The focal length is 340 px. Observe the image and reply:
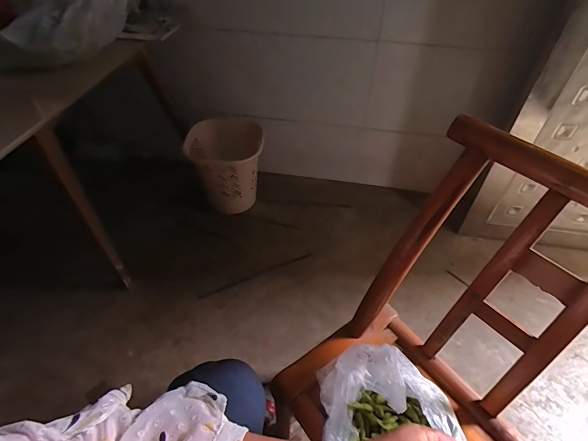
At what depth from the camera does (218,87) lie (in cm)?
125.6

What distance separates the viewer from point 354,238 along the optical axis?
3.877 ft

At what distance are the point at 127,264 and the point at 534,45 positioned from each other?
145.1 centimetres

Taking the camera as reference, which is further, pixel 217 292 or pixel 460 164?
pixel 217 292

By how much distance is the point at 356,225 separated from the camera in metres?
1.228

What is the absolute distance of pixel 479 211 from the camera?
116.1 centimetres

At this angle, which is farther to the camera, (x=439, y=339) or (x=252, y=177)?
(x=252, y=177)

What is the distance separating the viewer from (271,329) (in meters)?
0.994

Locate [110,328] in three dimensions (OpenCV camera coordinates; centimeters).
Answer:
(-55.4, 32.8, 104.2)

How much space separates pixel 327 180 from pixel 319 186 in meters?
0.072

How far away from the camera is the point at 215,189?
3.977 ft

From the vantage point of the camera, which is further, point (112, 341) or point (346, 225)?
point (346, 225)

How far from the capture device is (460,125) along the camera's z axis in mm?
495

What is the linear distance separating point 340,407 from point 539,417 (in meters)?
0.662

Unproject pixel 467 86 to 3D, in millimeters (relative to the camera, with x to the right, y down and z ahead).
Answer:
(527, -408, 1047)

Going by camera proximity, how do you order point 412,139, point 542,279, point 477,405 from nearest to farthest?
point 542,279
point 477,405
point 412,139

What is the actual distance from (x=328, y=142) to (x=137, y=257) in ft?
2.950

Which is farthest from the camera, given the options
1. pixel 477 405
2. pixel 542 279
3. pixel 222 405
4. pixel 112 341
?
pixel 112 341

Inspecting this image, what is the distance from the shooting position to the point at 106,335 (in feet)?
3.366

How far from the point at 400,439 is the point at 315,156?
1289 mm

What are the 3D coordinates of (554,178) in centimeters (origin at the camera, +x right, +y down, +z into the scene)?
(32.4, -5.2, 42.8)

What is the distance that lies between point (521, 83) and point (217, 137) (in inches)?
37.15

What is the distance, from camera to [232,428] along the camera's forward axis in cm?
34.1
